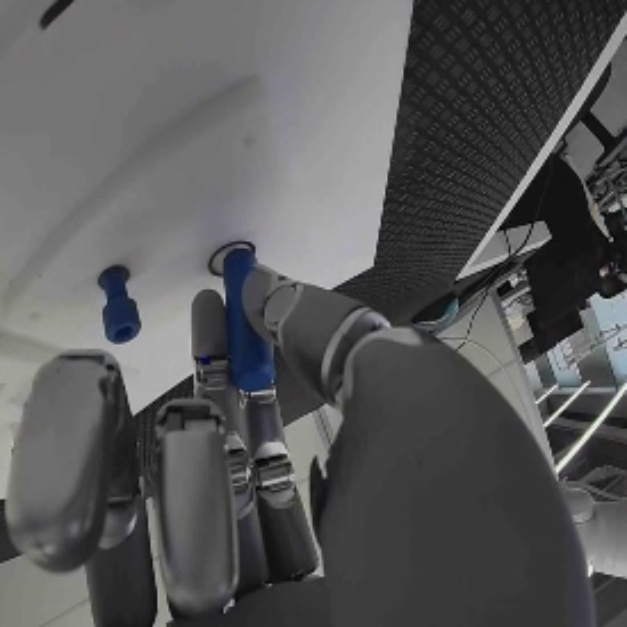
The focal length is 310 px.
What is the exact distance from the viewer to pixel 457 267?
1.294 feet

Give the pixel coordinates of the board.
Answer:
[60,85]

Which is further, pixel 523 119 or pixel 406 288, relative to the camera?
pixel 406 288

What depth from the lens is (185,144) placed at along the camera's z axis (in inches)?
3.35

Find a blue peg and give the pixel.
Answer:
[242,320]

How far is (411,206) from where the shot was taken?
20.0 cm

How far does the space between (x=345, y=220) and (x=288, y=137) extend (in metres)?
0.068

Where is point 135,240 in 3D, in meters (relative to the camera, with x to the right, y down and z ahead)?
(-0.062, -0.023, 0.098)

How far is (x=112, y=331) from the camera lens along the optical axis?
9.3 cm

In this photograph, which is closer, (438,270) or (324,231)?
(324,231)

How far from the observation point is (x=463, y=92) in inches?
4.93

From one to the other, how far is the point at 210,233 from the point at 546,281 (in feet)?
3.835

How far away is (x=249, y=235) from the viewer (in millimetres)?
135

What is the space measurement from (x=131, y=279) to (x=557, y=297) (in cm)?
124.9

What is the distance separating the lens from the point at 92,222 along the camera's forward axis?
82 mm

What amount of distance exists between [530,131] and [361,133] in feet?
0.469

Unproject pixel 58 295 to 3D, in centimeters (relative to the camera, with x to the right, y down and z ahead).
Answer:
(-9.2, -1.1, 9.0)

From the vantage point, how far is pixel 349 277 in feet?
0.777

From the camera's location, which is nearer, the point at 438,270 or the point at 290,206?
the point at 290,206
